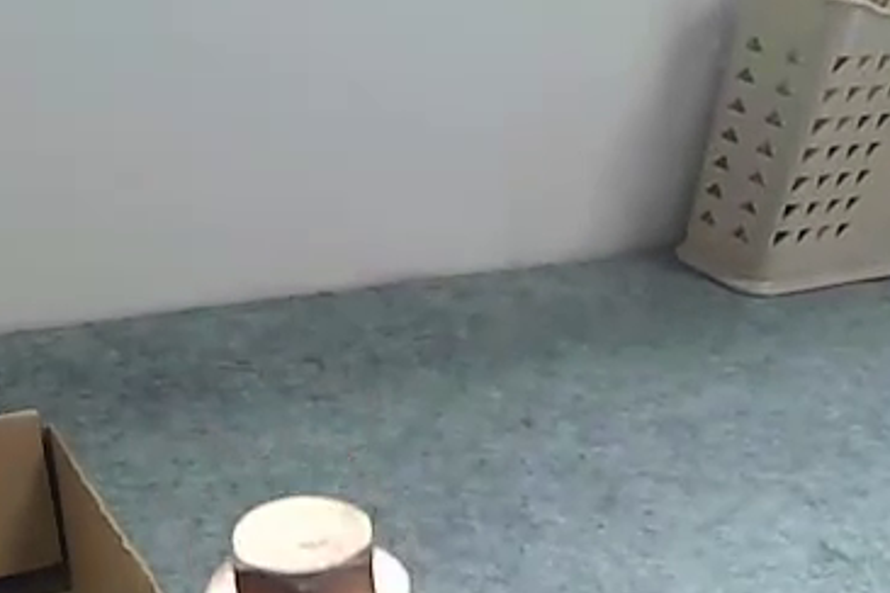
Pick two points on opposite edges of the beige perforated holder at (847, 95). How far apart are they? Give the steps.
True span ≈ 15.7 cm
Edges: (804, 289), (876, 9)
Apparent span = √((876 − 804)² + (289 − 9)²) = 289 px
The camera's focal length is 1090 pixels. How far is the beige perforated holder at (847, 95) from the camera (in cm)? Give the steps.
Distance from the camera = focal length × true span / apparent span = 1090 × 15.7 / 289 = 59.2 cm
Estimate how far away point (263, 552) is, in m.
0.109
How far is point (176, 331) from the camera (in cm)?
51.2
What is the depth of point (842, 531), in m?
0.431
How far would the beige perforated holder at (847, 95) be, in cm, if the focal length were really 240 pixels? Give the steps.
Distance from the camera = focal length × true span / apparent span = 240 × 15.7 / 289 = 13.0 cm
